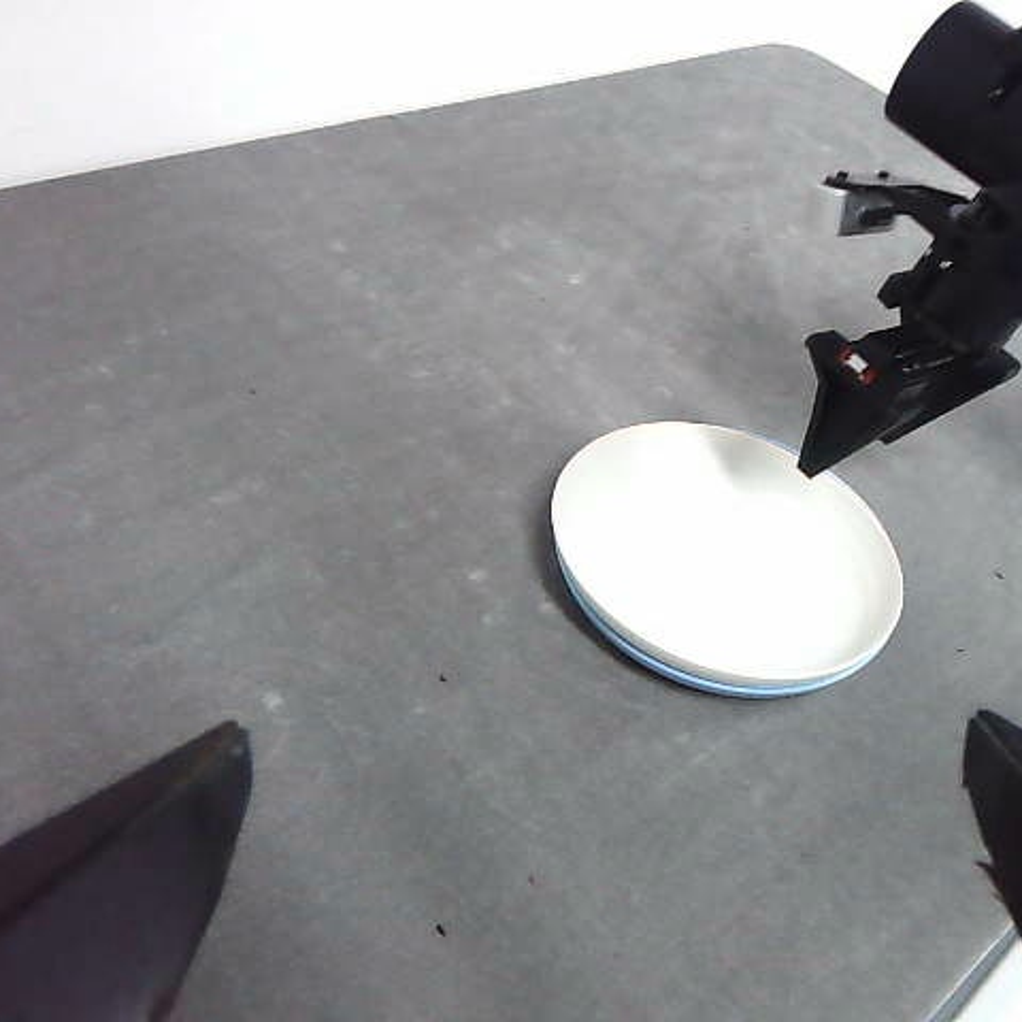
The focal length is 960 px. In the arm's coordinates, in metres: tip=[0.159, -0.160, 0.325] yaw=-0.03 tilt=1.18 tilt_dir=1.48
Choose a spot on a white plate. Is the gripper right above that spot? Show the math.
White plate: pixel (746, 575)
Where the gripper would land: below the image
Gap right in the image ≈ 0.115 m
Gap up in the image ≈ 0.311 m
Image right, in the arm's axes = (cos(yaw), sin(yaw)) = (cos(-0.03), sin(-0.03)) = (1.000, -0.030)
Image up, in the arm's axes = (-sin(yaw), cos(yaw)) = (0.030, 1.000)
Move = gap right × image right + gap up × image up = 0.115 × (1.000, -0.030) + 0.311 × (0.030, 1.000) = (0.124, 0.308) m
Target = tip + move = (0.159, -0.160) + (0.124, 0.308) = (0.283, 0.148) m
Length of the move = √(0.124² + 0.308²) = 0.332 m
Lined up (within 0.02 m)? 0.332 ≥ 0.02, so no
